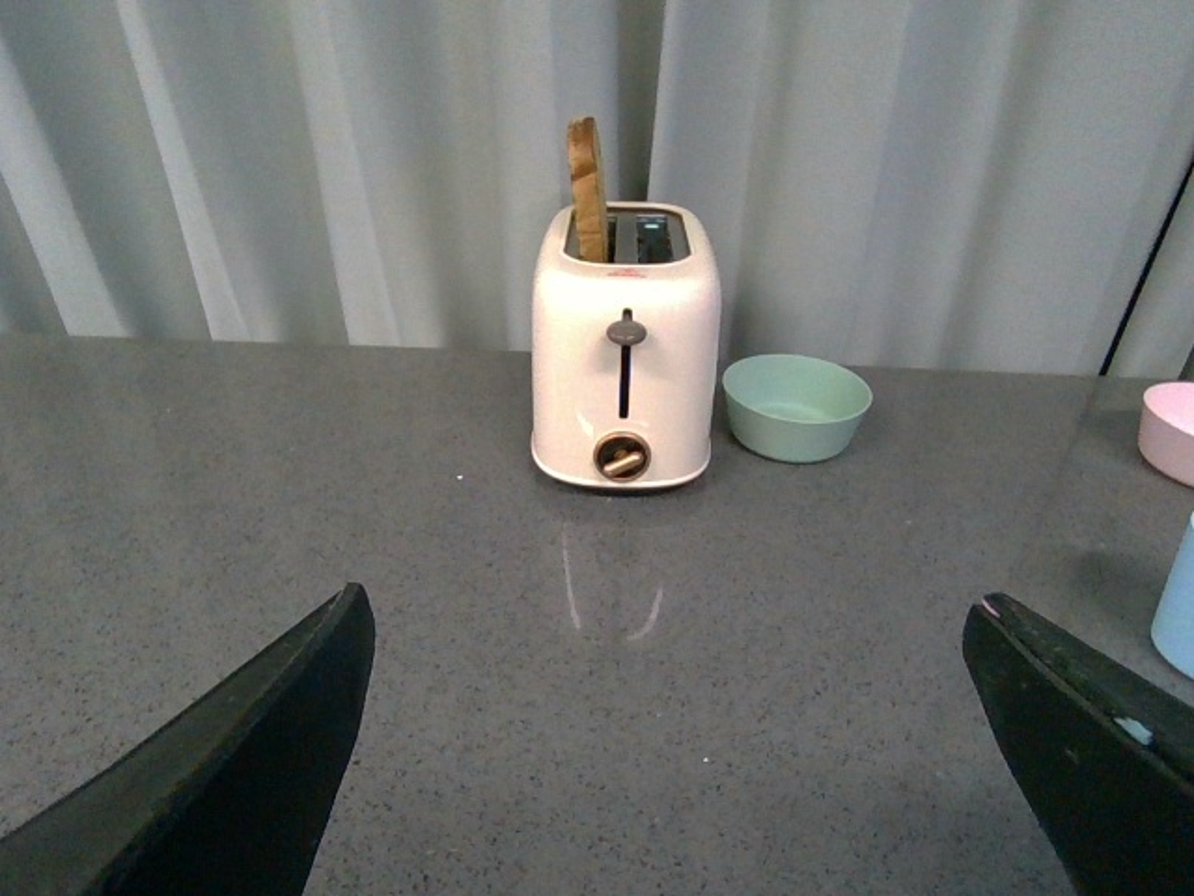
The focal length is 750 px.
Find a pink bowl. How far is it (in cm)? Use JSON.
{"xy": [1166, 420], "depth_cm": 57.8}
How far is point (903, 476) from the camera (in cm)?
58.3
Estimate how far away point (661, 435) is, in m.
0.509
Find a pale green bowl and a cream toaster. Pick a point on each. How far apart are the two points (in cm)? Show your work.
Pale green bowl: at (818, 402), depth ≈ 65.7 cm
Cream toaster: at (624, 331), depth ≈ 44.6 cm
Offset in the image plane ≈ 18.1 cm
Depth offset = 65.7 - 44.6 = 21.1 cm
Distance = √(offset in the image plane² + depth offset²) = √(18.1² + 21.1²) = 27.8 cm
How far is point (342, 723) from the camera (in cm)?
9.1
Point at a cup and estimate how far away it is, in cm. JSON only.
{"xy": [1176, 611], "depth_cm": 40.9}
